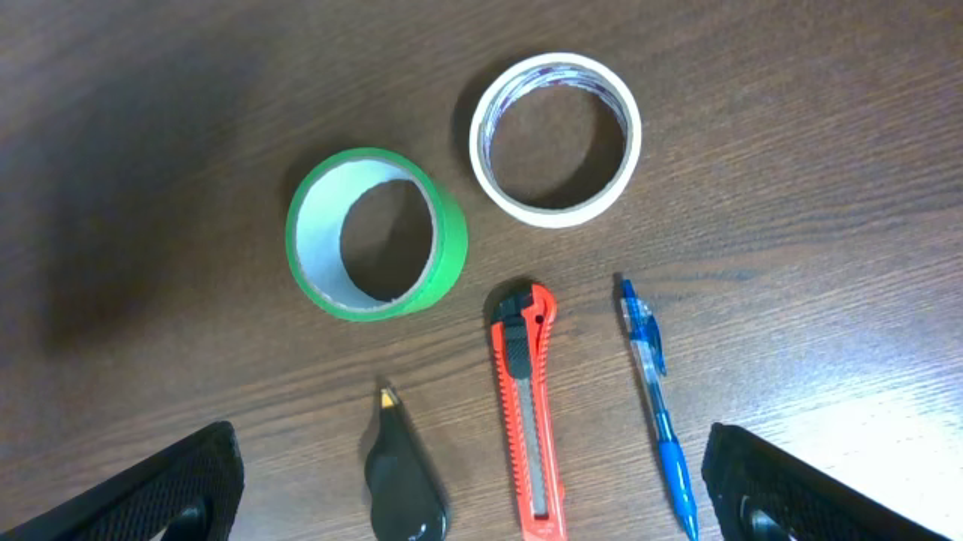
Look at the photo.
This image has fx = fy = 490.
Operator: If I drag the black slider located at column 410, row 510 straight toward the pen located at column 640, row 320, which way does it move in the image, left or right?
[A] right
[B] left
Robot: [A]
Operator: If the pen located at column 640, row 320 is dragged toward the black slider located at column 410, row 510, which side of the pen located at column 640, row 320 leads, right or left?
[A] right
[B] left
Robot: [B]
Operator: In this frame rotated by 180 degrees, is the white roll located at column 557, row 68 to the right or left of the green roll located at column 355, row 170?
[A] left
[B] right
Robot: [A]
